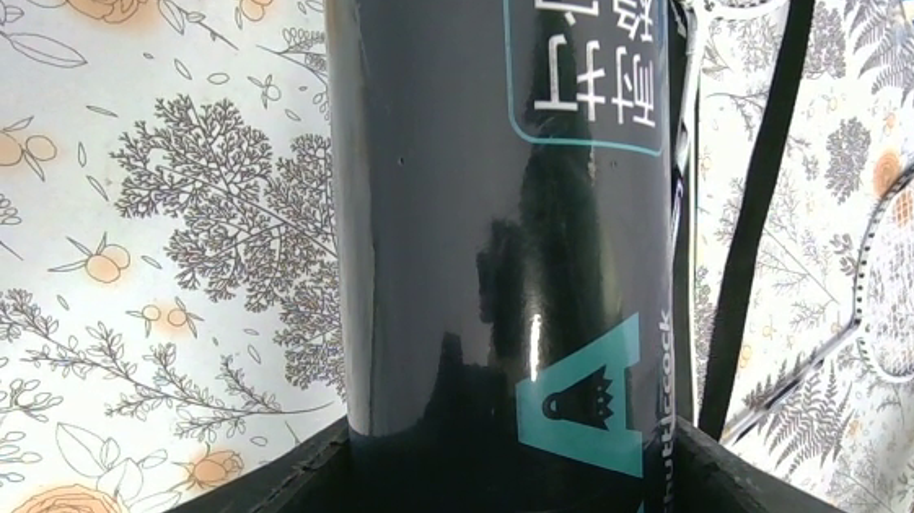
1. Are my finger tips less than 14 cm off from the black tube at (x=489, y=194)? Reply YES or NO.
YES
